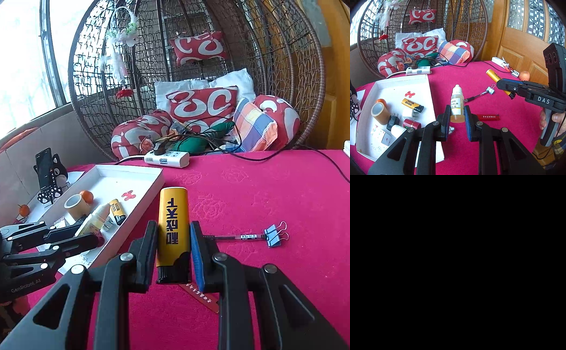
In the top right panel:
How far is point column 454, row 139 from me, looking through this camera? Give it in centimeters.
About 18.0 centimeters.
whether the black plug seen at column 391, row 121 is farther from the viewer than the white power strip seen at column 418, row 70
no
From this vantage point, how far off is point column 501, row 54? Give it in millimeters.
About 639 millimeters.
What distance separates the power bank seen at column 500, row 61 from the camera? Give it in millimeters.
597 millimeters from the camera.
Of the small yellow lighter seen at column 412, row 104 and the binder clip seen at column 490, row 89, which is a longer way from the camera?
The binder clip, it's more distant.
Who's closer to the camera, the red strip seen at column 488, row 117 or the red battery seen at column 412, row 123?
It looks like the red battery is nearer.
